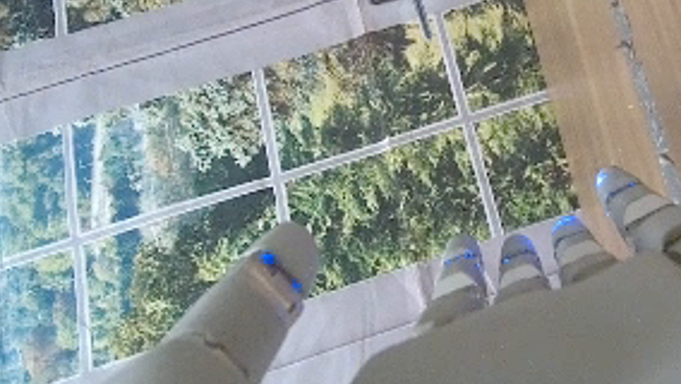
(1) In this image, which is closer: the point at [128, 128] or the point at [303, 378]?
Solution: The nearer one is the point at [303, 378].
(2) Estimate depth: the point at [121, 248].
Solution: Roughly 0.591 meters from the viewpoint.
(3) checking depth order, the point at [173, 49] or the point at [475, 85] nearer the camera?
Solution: That would be the point at [475, 85].
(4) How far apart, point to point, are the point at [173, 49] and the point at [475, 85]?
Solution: My estimate is 0.318 meters.
